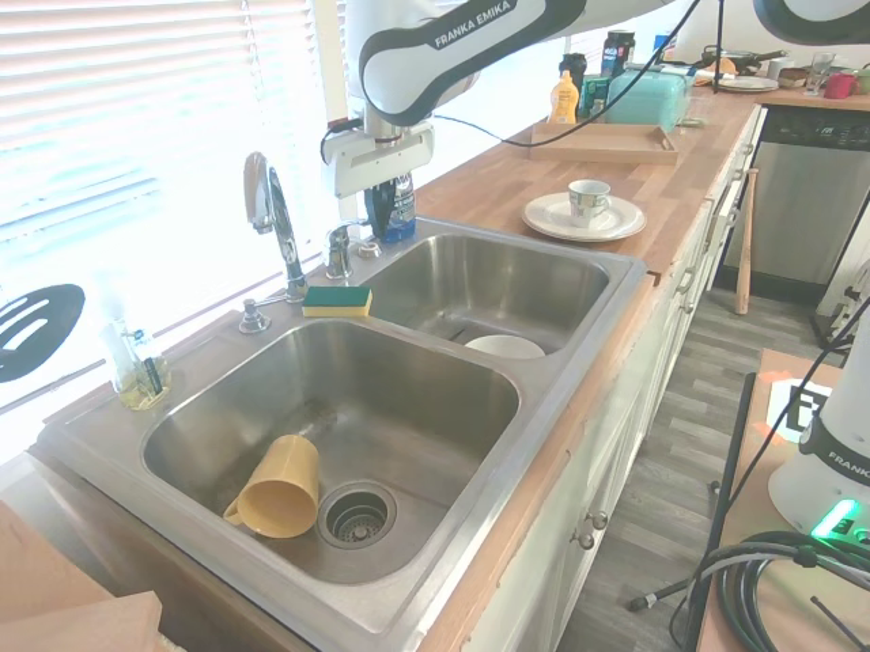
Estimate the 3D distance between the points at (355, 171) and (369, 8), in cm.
19.6
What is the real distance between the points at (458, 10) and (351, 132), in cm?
24.3
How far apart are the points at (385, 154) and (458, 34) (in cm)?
25.9
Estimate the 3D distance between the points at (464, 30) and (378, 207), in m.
0.33
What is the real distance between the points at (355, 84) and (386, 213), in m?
0.20
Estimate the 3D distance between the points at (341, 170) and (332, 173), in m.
0.01
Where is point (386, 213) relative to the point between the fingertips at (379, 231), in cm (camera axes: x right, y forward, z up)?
1.3, -2.4, 2.3
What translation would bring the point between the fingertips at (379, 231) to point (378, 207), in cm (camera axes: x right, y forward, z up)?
0.3, -4.5, 2.9
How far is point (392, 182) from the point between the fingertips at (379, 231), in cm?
8.5
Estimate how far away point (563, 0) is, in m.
0.49
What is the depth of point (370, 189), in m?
0.79
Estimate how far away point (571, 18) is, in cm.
50.4
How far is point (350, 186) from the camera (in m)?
0.74
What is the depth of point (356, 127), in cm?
72.0
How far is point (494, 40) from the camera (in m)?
0.53
